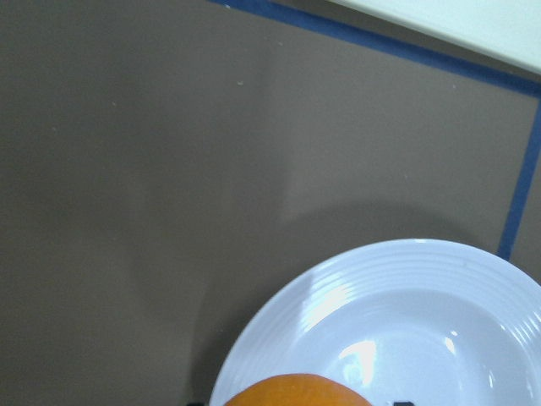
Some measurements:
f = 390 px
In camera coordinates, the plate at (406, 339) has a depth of 23.7 centimetres.
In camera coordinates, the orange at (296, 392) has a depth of 13.9 centimetres.
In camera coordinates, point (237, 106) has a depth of 23.2 centimetres.
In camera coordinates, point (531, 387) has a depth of 22.8 centimetres.
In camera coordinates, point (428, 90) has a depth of 24.2 centimetres.
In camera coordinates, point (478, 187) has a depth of 24.8 centimetres.
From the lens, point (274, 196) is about 23.6 centimetres away.
